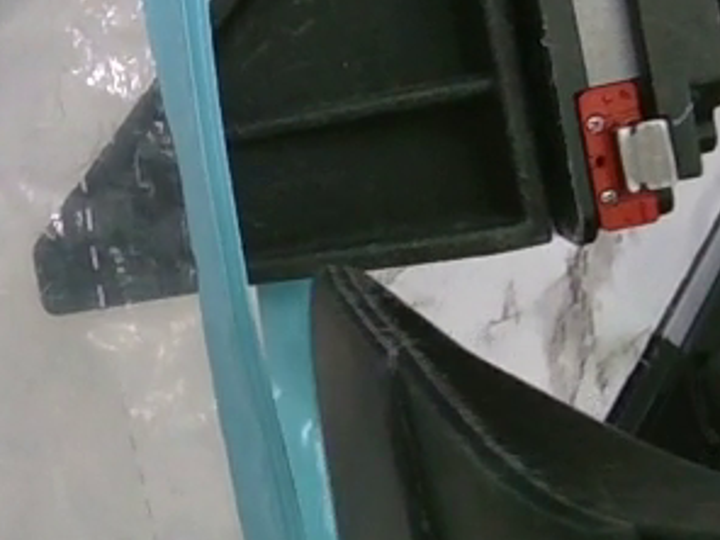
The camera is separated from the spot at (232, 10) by 6 inches.
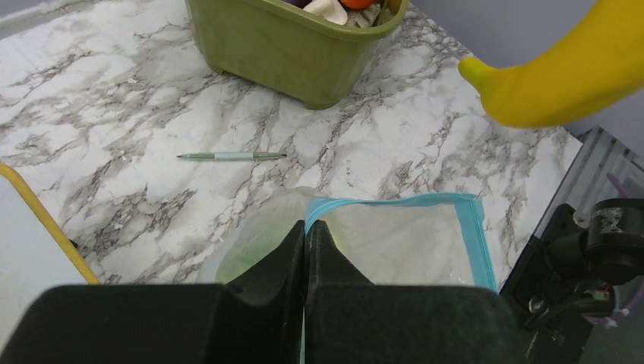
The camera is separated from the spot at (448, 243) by 18 inches.
